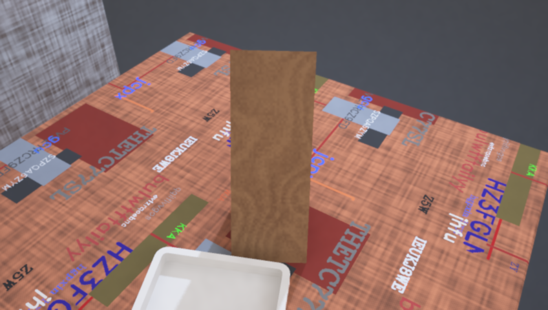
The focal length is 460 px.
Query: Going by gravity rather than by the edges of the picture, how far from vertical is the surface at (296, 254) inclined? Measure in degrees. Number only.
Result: 25
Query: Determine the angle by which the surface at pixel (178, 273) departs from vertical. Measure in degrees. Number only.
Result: 90
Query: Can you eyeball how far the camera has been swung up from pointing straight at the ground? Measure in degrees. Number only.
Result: 48
